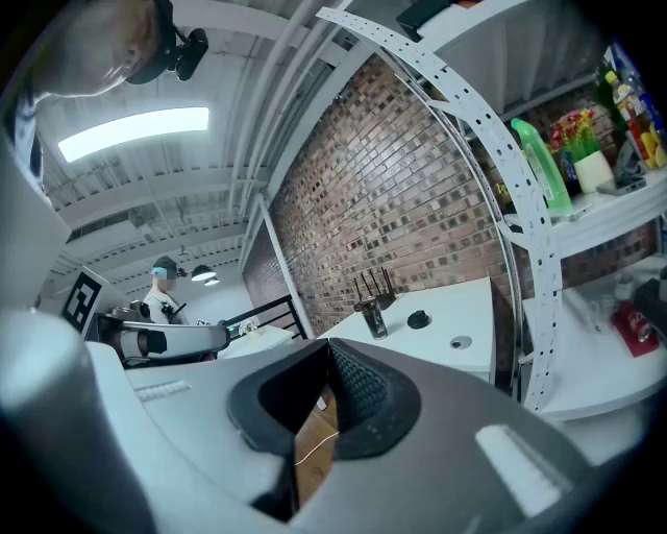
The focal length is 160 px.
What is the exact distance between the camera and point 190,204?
1.947 m

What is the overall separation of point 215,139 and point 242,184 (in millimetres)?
725

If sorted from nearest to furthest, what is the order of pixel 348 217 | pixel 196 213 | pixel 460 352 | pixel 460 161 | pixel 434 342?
pixel 460 352, pixel 434 342, pixel 460 161, pixel 348 217, pixel 196 213

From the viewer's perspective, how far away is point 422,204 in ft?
2.554

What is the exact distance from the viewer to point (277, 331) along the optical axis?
1.251m

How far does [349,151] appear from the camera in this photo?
1.008 meters

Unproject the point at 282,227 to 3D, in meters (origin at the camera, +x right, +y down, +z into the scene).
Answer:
(-0.668, -0.439, 2.058)

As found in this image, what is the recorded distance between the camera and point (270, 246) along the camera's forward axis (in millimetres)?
2593

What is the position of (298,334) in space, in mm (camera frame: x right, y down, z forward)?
(-464, 1030, 2027)

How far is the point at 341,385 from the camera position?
8.7 centimetres

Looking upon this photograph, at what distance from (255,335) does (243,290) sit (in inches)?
145.44

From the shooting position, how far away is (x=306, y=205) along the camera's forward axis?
5.086ft

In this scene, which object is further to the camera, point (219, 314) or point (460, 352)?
point (219, 314)

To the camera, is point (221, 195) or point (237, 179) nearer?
point (237, 179)

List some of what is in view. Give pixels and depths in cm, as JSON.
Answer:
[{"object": "cup", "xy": [373, 318], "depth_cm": 58.6}]

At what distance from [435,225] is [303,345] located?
0.917m

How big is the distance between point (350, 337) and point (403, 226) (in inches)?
27.60

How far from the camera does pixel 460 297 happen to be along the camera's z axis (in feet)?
1.936
